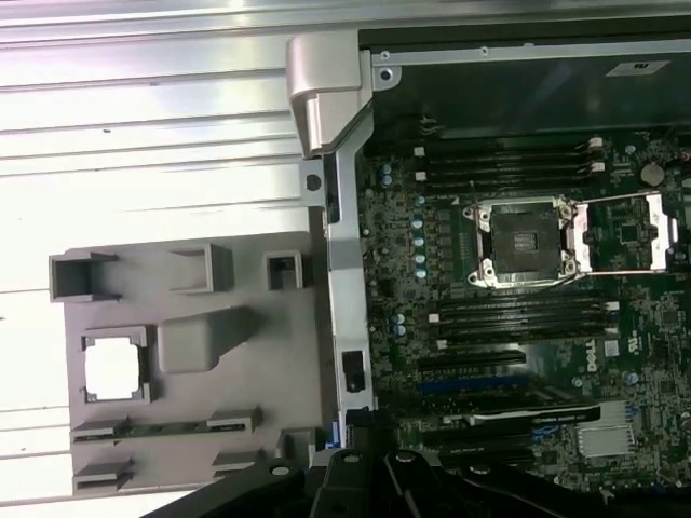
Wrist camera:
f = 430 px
Tell me the distance between the cpu seen at (112,364) and pixel (580,482).
40.3 centimetres
Tell me the distance between pixel (583,413) and pixel (86,167).
44.3 centimetres
Tell me the distance between pixel (231,130) and pixel (216,216).
7.8 centimetres
